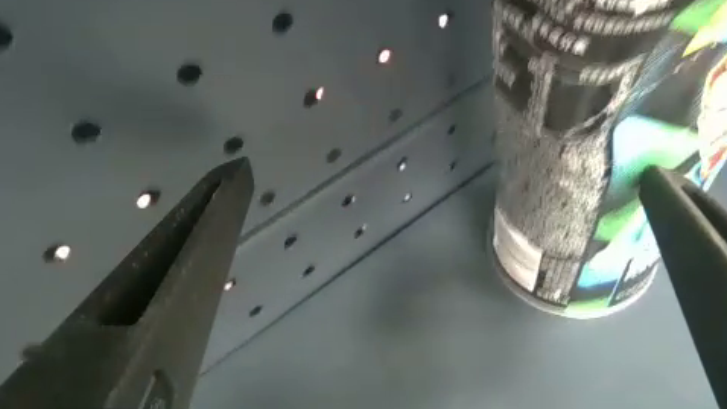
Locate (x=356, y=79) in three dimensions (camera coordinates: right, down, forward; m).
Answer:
(-0.001, -0.035, 0.143)

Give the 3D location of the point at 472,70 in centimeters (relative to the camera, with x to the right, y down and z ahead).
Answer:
(3.8, -4.6, 17.1)

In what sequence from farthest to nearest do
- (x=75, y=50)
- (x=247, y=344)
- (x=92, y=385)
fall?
(x=247, y=344) > (x=75, y=50) > (x=92, y=385)

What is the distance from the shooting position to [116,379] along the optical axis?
7.2cm

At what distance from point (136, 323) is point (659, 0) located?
0.104 meters

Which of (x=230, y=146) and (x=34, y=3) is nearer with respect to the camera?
(x=34, y=3)

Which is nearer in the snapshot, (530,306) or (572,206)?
(572,206)

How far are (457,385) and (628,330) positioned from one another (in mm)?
63

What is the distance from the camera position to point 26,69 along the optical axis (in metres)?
0.095

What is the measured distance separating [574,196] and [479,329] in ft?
0.217

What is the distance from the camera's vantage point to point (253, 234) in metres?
0.159

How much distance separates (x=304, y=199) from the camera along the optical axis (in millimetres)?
161

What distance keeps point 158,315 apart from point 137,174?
0.169ft

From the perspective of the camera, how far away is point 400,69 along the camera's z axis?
150 mm

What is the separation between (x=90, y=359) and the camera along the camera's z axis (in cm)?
7.4

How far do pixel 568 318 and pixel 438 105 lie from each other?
0.087m

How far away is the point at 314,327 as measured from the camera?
0.595 feet

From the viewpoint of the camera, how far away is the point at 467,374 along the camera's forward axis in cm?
16.3

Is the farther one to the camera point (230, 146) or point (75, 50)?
point (230, 146)

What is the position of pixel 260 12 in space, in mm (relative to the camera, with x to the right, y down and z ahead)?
(-22, -42, 113)

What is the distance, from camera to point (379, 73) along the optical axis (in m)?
0.146

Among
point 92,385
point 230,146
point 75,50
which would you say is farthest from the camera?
point 230,146

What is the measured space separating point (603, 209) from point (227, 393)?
0.133m
